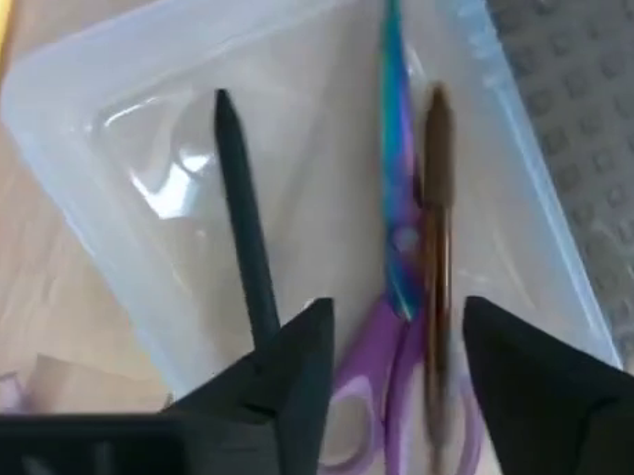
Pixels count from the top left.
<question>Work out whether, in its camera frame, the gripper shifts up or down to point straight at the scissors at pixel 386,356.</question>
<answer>down</answer>
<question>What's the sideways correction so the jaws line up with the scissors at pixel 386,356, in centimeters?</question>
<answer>0.4 cm to the left</answer>
